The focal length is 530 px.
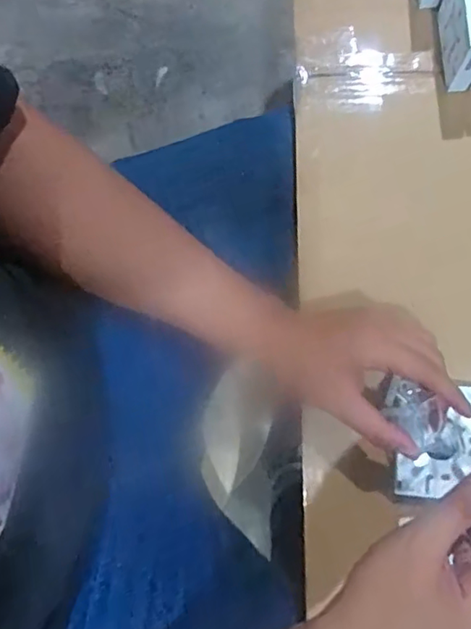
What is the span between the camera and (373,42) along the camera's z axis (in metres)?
0.477

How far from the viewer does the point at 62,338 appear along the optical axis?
1.482 feet

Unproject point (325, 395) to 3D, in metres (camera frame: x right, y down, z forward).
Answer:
(0.071, 0.058, 0.420)

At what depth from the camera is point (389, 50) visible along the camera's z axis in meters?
0.474

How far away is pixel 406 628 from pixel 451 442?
0.153m

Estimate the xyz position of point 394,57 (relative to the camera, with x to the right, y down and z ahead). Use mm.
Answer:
(156, -251, 474)

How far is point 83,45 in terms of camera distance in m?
1.369

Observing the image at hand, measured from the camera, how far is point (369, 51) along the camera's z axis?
1.569 ft

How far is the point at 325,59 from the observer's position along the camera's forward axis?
48.7 centimetres

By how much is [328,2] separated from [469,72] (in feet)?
0.550

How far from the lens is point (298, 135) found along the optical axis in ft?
1.595

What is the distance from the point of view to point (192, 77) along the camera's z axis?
1321mm

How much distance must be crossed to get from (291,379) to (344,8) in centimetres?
36.5

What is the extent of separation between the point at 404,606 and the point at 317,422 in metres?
0.158

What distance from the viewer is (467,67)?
41.0 centimetres

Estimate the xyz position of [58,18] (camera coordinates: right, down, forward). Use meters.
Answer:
(-0.464, -0.777, 1.366)

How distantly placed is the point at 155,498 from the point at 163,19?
1.249 meters
